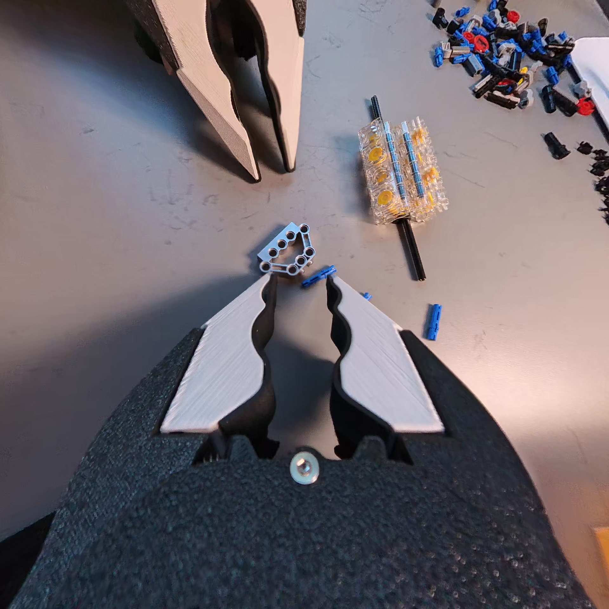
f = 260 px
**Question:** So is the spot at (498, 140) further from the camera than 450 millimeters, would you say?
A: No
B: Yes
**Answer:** A

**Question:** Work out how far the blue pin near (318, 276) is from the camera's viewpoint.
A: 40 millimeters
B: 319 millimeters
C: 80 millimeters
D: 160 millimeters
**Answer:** D

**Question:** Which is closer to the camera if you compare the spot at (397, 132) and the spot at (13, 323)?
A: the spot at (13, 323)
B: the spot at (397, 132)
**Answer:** A

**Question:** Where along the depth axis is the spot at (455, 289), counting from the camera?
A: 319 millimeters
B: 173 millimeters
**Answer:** B

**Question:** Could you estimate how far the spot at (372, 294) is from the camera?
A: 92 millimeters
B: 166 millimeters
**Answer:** B

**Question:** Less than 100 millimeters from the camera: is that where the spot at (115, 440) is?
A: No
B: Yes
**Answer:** B

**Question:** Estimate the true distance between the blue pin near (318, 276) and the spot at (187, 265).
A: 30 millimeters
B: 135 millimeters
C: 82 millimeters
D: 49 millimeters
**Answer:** C

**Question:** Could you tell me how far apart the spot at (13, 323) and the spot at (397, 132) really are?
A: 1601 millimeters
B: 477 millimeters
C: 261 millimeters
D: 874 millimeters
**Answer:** C

